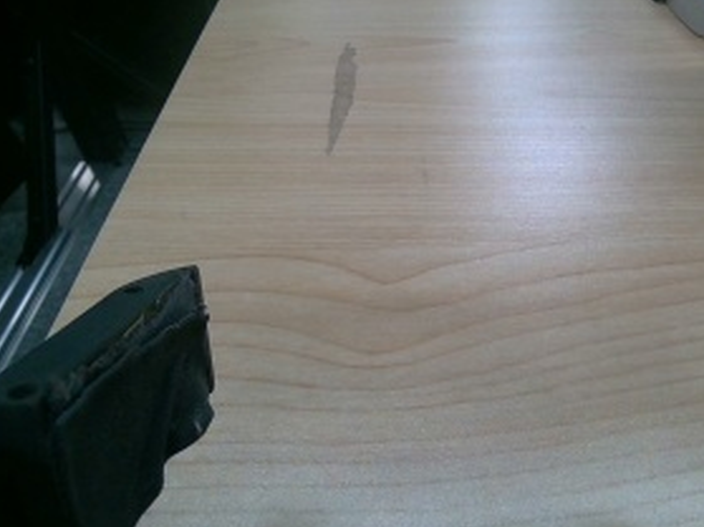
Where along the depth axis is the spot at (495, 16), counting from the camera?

Depth: 274 millimetres.

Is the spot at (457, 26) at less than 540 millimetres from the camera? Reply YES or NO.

YES.

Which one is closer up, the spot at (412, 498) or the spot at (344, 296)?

Pretty sure it's the spot at (412, 498).

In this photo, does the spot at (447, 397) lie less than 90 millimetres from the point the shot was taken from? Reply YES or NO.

NO.

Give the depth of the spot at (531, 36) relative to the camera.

Estimated at 257 millimetres.

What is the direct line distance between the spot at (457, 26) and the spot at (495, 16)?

Looks like 23 millimetres.

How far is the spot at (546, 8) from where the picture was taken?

278 millimetres, roughly.

